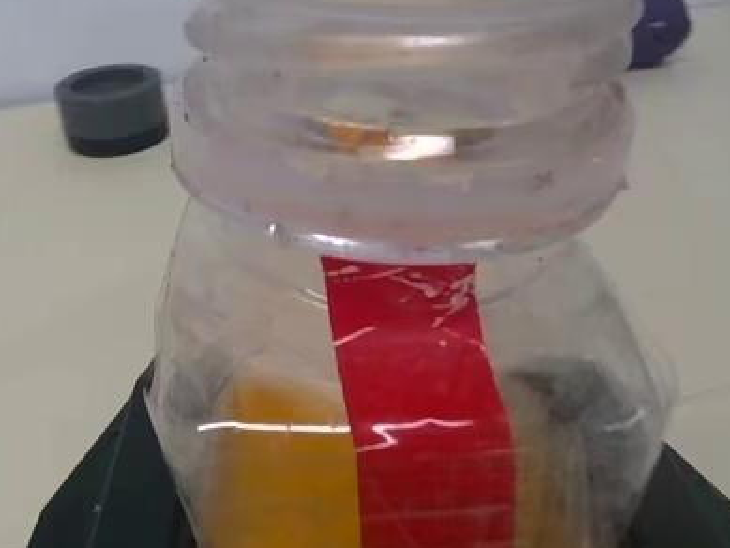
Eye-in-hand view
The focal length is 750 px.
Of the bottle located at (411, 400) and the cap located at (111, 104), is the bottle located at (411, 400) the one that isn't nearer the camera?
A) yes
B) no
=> B) no
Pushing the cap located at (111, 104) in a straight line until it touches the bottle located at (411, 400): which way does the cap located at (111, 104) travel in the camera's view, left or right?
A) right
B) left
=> A) right
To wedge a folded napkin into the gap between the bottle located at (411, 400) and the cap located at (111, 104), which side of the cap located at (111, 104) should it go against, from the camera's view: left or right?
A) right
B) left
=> A) right
